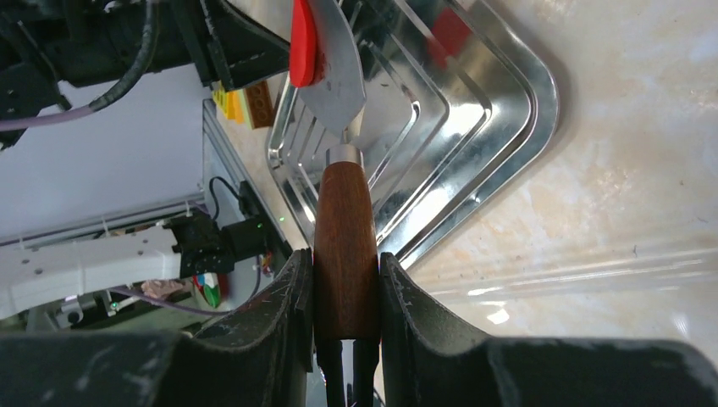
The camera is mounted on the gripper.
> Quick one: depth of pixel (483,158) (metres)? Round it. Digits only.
0.25
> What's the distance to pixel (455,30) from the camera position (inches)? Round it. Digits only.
9
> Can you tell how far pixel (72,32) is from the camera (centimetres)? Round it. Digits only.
28
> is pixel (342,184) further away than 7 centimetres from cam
yes
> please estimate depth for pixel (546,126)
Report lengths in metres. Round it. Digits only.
0.20
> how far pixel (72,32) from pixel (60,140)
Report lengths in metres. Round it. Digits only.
0.46
